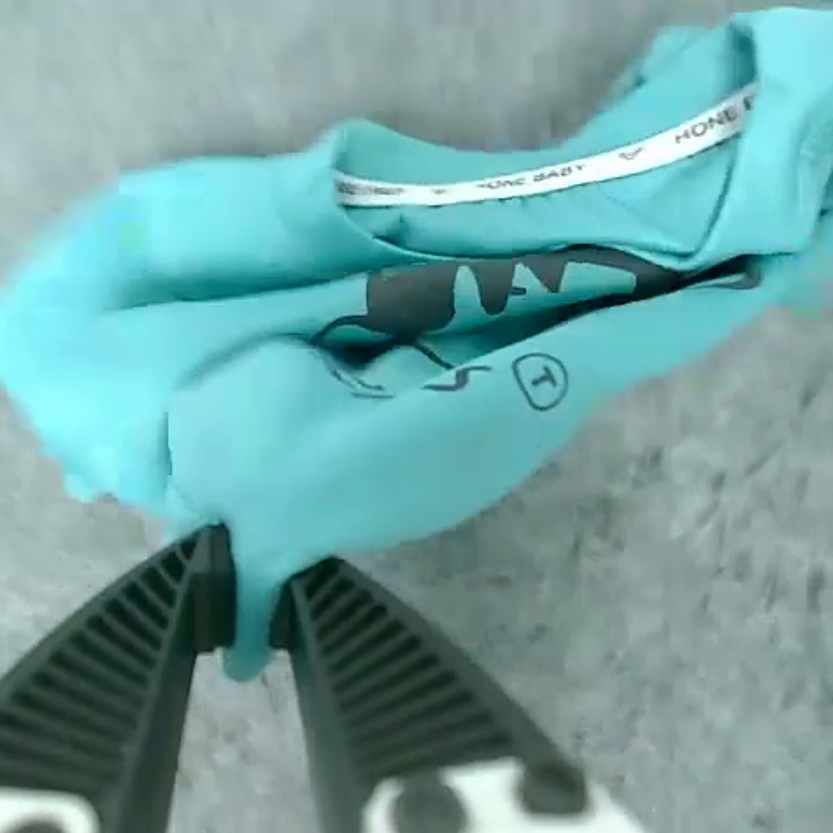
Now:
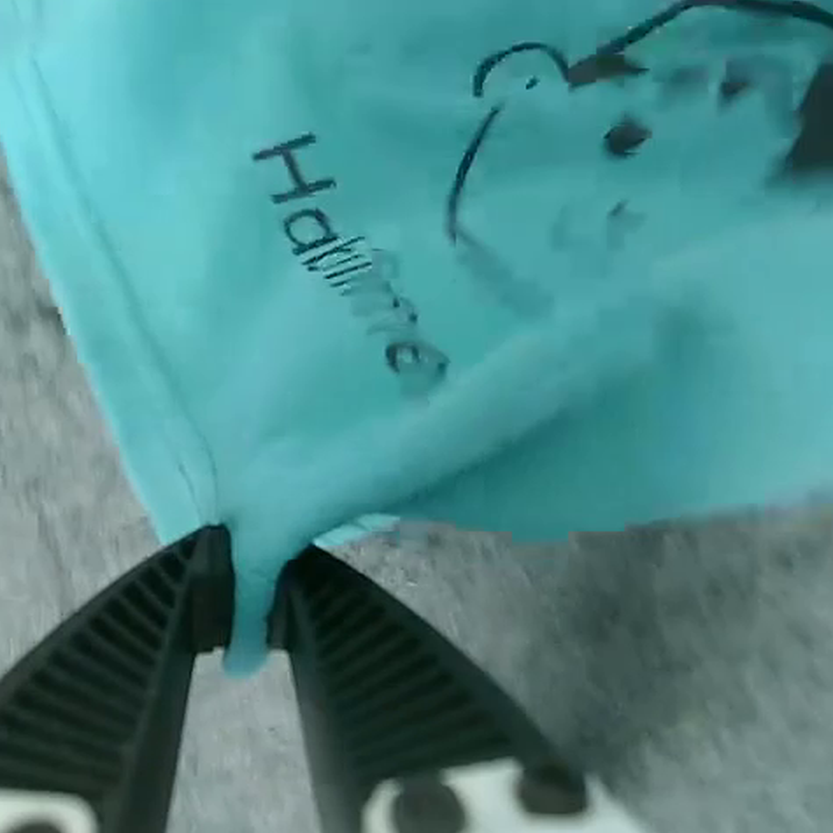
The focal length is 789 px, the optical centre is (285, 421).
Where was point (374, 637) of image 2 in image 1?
on the gripper
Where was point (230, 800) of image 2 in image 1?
out of view
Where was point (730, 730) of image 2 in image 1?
out of view
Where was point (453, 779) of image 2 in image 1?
on the gripper
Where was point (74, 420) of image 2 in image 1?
out of view
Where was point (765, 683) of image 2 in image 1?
out of view
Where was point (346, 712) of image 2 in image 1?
on the gripper
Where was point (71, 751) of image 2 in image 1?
on the gripper
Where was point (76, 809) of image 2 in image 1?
on the gripper
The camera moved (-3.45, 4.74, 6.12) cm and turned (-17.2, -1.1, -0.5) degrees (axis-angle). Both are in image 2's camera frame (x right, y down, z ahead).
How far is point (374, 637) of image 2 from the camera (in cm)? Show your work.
Same point in image 1: it moves with the camera, so can't triangulate
Depth ≈ 10.3 cm
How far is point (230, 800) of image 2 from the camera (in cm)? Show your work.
Same point in image 1: out of view, so can't triangulate
Depth ≈ 26.7 cm
